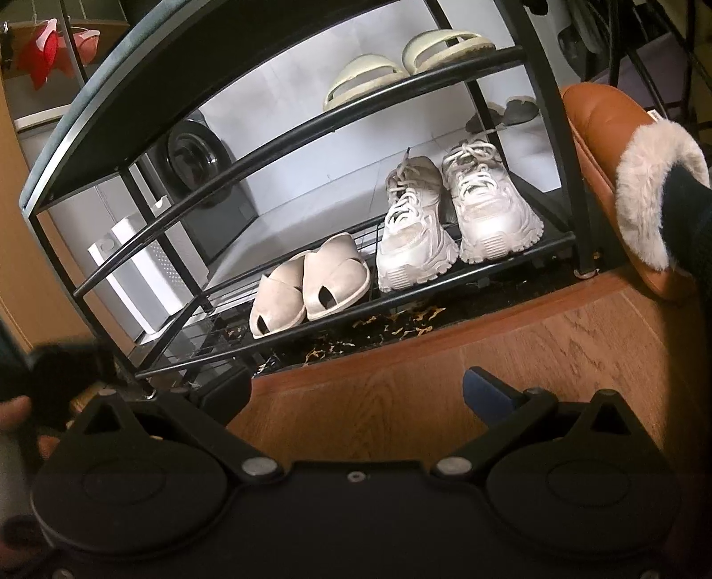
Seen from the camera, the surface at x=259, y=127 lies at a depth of 157 centimetres.
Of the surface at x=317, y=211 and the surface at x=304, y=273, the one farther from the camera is the surface at x=317, y=211.
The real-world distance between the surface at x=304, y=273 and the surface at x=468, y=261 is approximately 23 centimetres.
